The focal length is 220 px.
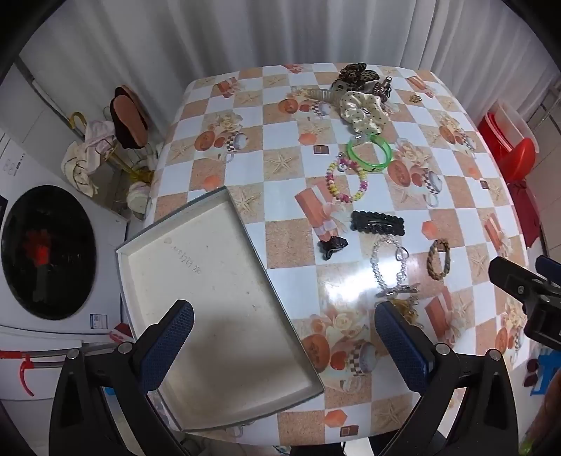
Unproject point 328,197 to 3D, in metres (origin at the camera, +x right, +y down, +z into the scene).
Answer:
(0.066, -0.061, 0.305)

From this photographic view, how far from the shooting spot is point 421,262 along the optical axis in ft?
0.866

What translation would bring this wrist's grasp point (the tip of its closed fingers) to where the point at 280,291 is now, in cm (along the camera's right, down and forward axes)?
(-0.3, 3.2, 14.2)

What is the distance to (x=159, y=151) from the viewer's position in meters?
0.803

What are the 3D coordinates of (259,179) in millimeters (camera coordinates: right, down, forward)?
(-36, -93, 325)

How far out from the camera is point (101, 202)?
0.907 m

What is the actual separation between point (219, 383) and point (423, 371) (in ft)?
0.870

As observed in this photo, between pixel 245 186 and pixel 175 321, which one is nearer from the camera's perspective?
pixel 175 321

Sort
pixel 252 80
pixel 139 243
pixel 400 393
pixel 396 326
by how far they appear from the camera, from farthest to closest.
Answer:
pixel 252 80 > pixel 139 243 > pixel 400 393 > pixel 396 326

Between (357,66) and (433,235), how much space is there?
381 mm

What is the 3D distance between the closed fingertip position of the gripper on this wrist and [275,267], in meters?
0.152

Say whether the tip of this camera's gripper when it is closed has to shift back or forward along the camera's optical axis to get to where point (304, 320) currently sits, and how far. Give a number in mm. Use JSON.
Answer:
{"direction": "forward", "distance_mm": 128}

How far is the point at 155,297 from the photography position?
0.274 m

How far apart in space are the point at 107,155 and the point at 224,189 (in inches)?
26.25

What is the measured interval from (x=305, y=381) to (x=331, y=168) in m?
0.302

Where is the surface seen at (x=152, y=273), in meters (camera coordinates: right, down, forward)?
(-0.199, 0.052, 0.285)

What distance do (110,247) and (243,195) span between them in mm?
908

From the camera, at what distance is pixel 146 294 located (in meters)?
0.276

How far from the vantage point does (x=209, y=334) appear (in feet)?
0.835

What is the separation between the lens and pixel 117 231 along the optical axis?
2.826ft

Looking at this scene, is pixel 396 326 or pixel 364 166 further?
pixel 364 166

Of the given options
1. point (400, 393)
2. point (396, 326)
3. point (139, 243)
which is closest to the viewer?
point (396, 326)

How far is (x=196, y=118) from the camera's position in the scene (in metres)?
0.387

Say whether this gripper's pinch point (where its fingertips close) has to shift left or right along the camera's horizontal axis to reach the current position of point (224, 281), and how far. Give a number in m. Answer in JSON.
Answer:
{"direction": "left", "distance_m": 0.077}

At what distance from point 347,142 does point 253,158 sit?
163 mm

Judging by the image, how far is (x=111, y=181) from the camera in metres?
0.996

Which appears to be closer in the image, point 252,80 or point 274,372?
point 274,372
